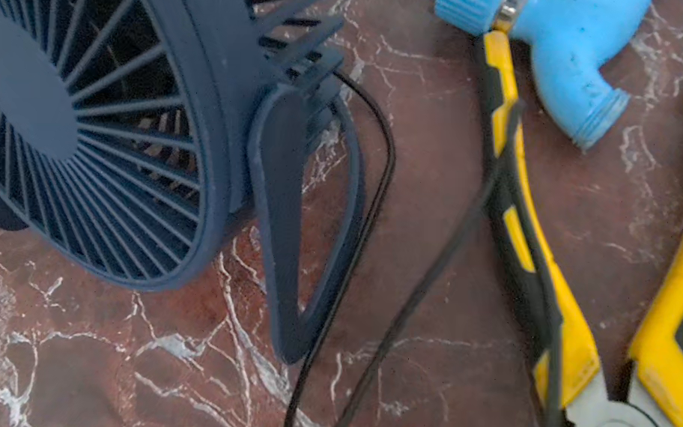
Estimate the distance between the camera and the surface at column 64, row 157.
Options: 19.0 centimetres | 13.4 centimetres | 9.4 centimetres | 6.6 centimetres
13.4 centimetres
Is the surface at column 270, row 222 farther from the camera than the surface at column 631, row 291?
Options: Yes | No
No
What's the distance from my viewpoint to the dark blue desk fan located at column 49, row 82?
Options: 12.0 centimetres | 2.9 centimetres | 1.4 centimetres | 5.9 centimetres
12.0 centimetres
